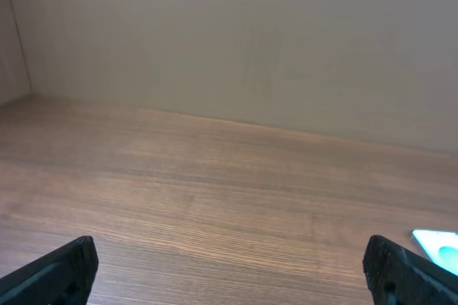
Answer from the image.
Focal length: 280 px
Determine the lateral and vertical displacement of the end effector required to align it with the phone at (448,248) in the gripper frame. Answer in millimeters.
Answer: In the tool frame, pointing the fingers straight at the phone at (448,248) calls for a shift of 270 mm to the right and 185 mm down.
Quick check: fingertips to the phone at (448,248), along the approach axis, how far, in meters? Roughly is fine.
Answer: About 0.18 m, forward only.
